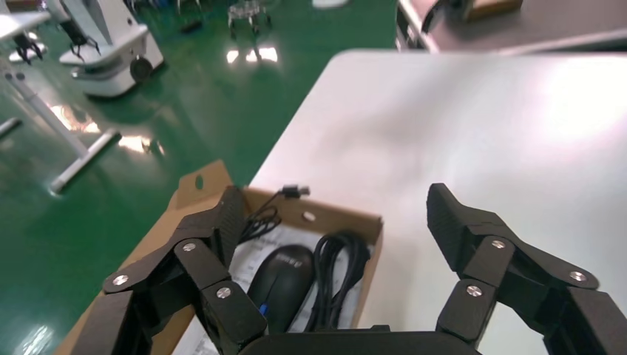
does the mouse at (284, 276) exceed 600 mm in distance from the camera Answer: no
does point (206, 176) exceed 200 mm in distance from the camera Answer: yes
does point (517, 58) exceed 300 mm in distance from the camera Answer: yes
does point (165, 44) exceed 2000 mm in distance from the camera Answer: yes
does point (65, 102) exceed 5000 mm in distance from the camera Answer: no
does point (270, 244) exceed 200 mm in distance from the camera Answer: yes
